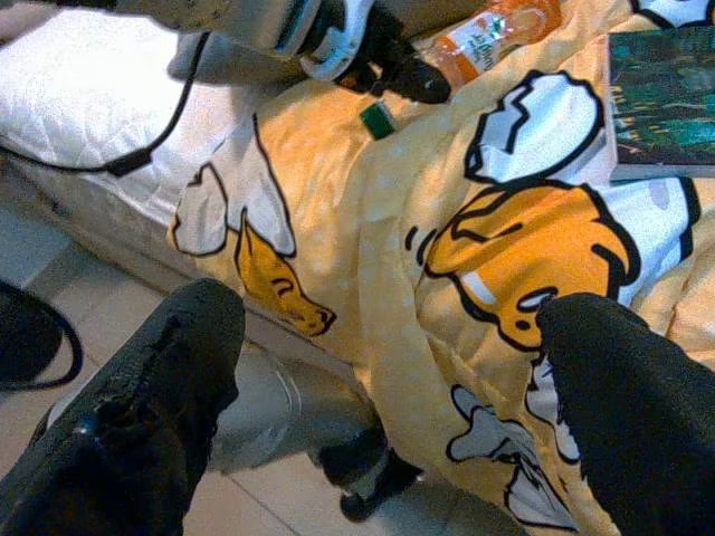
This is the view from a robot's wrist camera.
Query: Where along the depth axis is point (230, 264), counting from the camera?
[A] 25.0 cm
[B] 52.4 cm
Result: [B] 52.4 cm
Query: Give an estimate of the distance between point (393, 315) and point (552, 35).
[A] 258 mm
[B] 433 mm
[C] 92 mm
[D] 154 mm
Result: [A] 258 mm
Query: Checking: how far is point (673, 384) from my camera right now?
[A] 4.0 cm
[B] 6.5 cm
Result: [B] 6.5 cm
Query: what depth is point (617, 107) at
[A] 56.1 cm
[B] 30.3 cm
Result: [B] 30.3 cm
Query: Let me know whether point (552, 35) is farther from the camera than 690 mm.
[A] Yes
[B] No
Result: [B] No
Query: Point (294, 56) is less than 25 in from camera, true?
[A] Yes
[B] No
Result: [A] Yes
